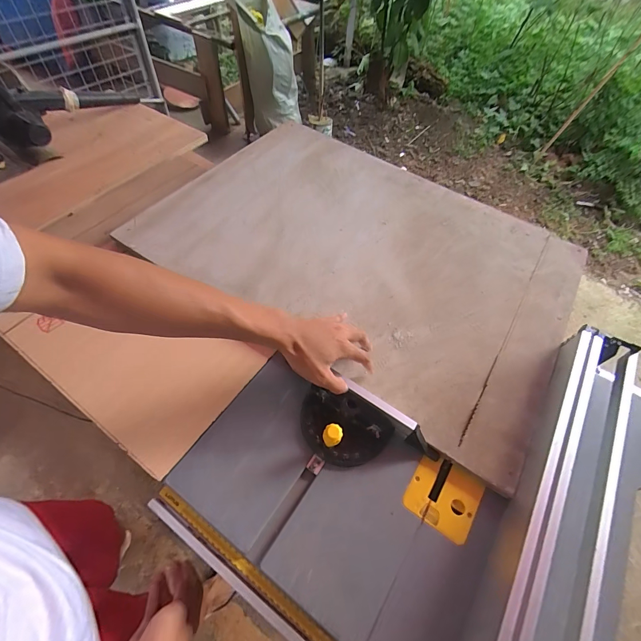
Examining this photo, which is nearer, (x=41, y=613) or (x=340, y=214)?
(x=41, y=613)

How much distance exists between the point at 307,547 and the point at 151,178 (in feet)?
2.899

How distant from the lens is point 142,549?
3.713ft

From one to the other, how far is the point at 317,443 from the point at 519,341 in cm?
40.6

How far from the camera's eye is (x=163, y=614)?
433 mm

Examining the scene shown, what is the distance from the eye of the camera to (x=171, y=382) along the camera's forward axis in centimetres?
55.3

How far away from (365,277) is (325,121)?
220.1 centimetres

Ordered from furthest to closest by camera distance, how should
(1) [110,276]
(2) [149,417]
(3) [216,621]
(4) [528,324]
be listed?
(3) [216,621] > (4) [528,324] > (2) [149,417] > (1) [110,276]

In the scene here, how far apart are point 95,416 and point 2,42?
1.762m

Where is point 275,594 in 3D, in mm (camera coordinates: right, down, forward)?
(-56, 344, 425)

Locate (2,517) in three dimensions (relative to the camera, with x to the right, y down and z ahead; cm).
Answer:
(-40.7, 25.3, 43.5)

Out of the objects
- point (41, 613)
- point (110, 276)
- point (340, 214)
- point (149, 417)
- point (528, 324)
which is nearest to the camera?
point (110, 276)

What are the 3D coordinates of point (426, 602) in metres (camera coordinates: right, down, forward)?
(0.131, 0.349, 0.419)

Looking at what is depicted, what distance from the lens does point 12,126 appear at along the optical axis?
2.856ft

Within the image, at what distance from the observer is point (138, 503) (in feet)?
4.019

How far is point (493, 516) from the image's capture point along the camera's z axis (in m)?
0.477

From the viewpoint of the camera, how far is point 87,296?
329 millimetres

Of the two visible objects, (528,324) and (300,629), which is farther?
(528,324)

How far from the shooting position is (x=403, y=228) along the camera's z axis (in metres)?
0.766

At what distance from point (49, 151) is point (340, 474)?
110.2 cm

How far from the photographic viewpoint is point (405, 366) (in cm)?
57.4

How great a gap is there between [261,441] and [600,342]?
576 millimetres
